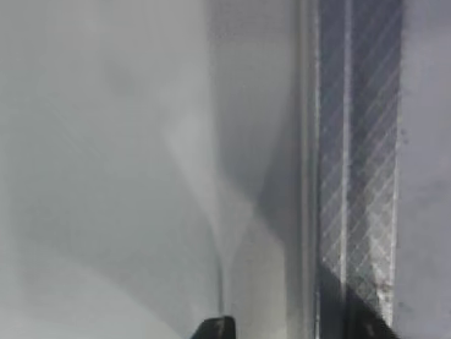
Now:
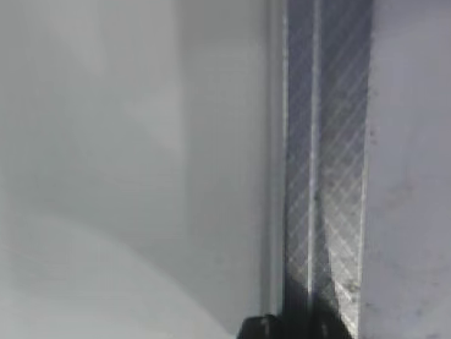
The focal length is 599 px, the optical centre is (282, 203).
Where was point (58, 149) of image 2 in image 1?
[89, 156]
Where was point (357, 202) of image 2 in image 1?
[389, 201]
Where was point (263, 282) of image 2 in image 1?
[292, 285]
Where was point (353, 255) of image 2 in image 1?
[386, 254]
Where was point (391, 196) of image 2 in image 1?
[420, 196]
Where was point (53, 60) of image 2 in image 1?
[84, 68]
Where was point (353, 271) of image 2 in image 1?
[386, 270]
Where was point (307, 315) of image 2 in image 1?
[341, 314]
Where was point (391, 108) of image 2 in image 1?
[418, 108]
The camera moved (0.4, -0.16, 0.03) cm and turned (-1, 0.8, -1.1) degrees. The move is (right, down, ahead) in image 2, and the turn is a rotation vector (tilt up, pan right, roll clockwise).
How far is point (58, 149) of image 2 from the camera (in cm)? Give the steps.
Same point in image 1: (89, 156)
Lens distortion: small
With the camera's turn undone = (89, 156) rotated by (1, -0.8, 1.1) degrees = (80, 141)
Parallax in x = 80 - 58 = 22 px
Pixels from centre = 80 - 282 = -202 px
Depth = (focal length × move right - pixels from centre × move ahead) / parallax = (599 × 0.4 - (-202) × 0.03) / 22 = (239.6 - (-6.06)) / 22 = 245.66 / 22 = 11.2 cm
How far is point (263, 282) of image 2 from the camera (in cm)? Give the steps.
Same point in image 1: (292, 285)
Lens distortion: small
With the camera's turn undone = (292, 285) rotated by (1, -0.8, 1.1) degrees = (282, 274)
Parallax in x = 282 - 263 = 19 px
Pixels from centre = 282 - 282 = 0 px
Depth = (focal length × move right - pixels from centre × move ahead) / parallax = (599 × 0.4 - 0 × 0.03) / 19 = (239.6 - 0) / 19 = 239.6 / 19 = 12.6 cm
